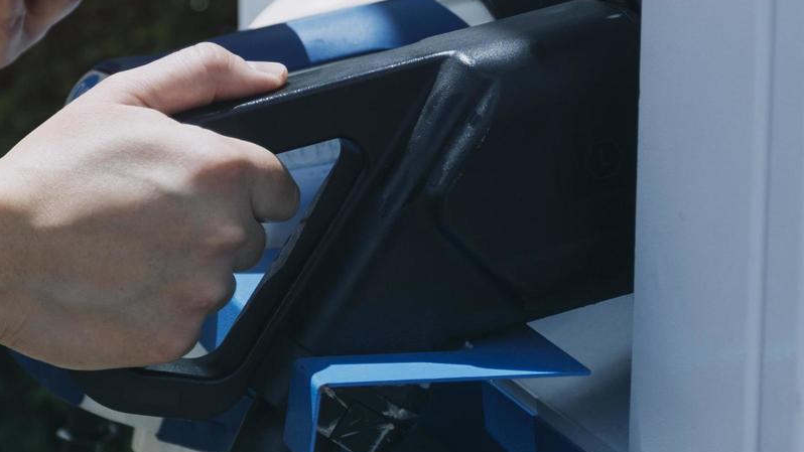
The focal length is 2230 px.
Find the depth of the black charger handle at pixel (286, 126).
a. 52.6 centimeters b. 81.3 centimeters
b.
